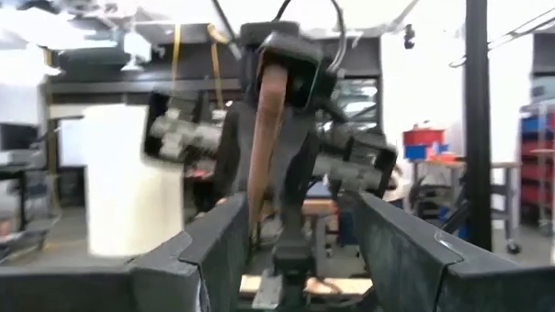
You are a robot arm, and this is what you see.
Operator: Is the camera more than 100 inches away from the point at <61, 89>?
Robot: yes
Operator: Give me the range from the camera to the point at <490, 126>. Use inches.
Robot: It's roughly 21.9 inches from the lens.
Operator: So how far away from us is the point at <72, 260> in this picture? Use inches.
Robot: The depth is 96.3 inches.
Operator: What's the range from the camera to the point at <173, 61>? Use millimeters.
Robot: The depth is 4165 millimeters.
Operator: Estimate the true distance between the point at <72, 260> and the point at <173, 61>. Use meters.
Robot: The distance is about 2.815 meters.
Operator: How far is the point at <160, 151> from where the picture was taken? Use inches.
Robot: I'd say 8.9 inches.
